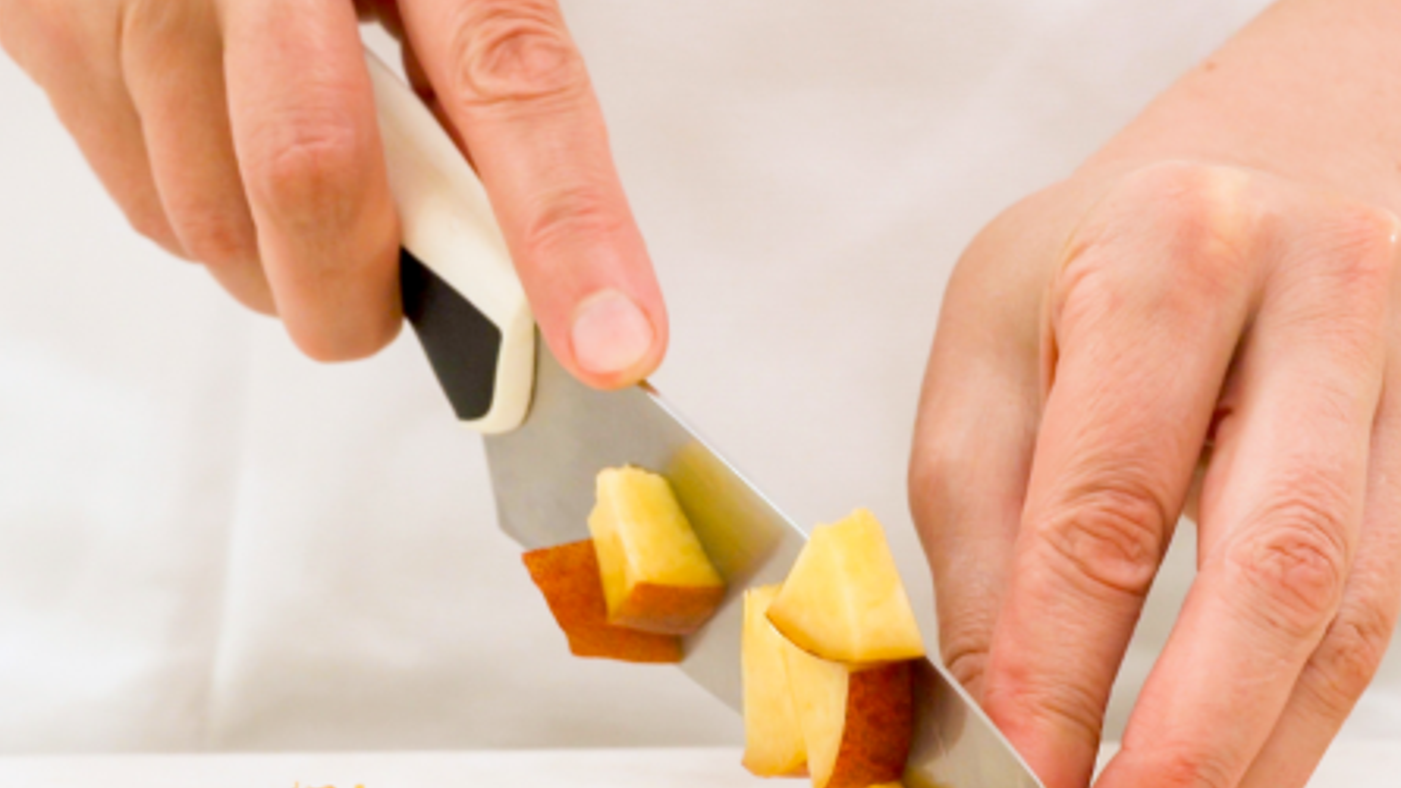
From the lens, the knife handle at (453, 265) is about 19.8in away.
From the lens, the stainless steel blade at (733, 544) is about 19.6in away.
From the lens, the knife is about 19.8in away.
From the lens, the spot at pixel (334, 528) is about 25.0in away.
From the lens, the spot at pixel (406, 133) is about 19.6in away.
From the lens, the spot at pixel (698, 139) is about 24.5in away.
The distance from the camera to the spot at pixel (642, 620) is 19.9in.
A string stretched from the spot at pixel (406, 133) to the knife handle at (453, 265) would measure 0.8in.
